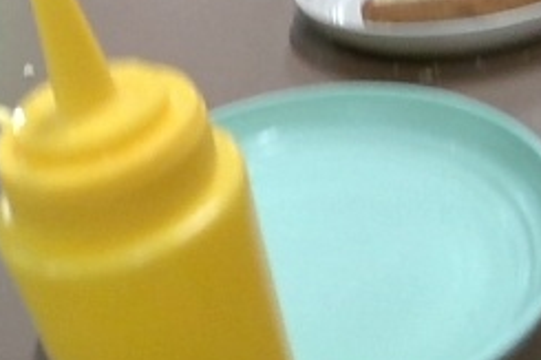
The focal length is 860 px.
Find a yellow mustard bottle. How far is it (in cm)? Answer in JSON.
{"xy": [126, 230], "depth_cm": 13.9}
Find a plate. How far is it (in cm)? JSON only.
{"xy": [416, 208], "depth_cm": 34.6}
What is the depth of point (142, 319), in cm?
14.4
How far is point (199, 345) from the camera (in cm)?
15.0
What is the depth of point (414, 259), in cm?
32.0
